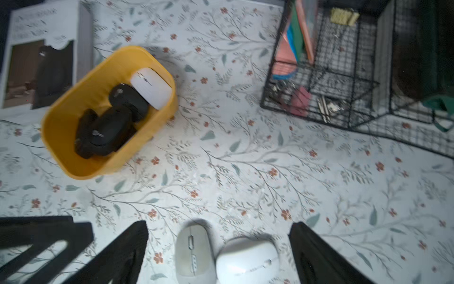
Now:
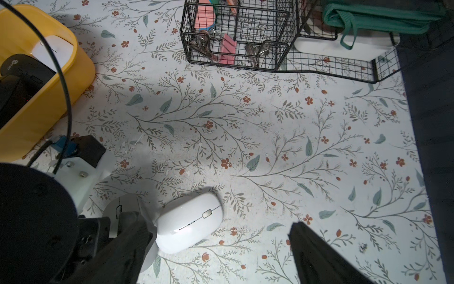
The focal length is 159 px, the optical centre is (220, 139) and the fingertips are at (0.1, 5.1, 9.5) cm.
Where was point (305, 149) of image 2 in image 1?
[369, 217]
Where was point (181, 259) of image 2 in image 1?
out of view
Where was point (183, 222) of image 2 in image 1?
[246, 266]
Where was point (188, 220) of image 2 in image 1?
[250, 265]
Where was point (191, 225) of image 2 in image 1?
[252, 271]
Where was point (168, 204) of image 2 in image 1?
[230, 242]
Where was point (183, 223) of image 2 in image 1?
[245, 267]
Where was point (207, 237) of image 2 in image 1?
[260, 282]
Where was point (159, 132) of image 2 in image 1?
[226, 170]
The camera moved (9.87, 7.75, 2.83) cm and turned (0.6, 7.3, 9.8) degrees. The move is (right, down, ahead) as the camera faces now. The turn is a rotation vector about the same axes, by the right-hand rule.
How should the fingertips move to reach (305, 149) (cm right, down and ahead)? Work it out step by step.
Match in image 1: (369, 217)
Lens distortion: small
Without the rotation = (369, 217) rotated by (-0.6, -7.3, -9.8) degrees = (345, 189)
Parallax in x = 345 - 305 = 40 px
Pixels from centre = 345 - 220 = 125 px
Depth = (focal length · move right - pixels from centre · move ahead) / parallax = (159 · 9.87 - 125 · 2.83) / 40 = (1569.33 - 353.75) / 40 = 1215.58 / 40 = 30.4 cm
Right of the camera = (x - centre x) · depth / focal length = (305 - 220) · 30.4 / 159 = 16.3 cm
Down from the camera = (y - centre y) · depth / focal length = (149 - 139) · 30.4 / 159 = 1.9 cm
From the fingertips = (right, down, depth) - fingertips = (16.3, 1.9, 30.4) - (0.1, 5.1, 9.5) = (16.2, -3.2, 20.9) cm
Between the fingers? no
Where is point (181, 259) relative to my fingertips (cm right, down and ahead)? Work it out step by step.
Match in image 1: out of view, so can't triangulate
Depth ≈ 25.5 cm
Right of the camera ≈ -6.4 cm
Down from the camera ≈ 18.0 cm
From the fingertips = (right, down, depth) - fingertips = (-6.4, 18.0, 25.5) - (0.1, 5.1, 9.5) = (-6.5, 12.9, 16.0) cm
Between the fingers? no
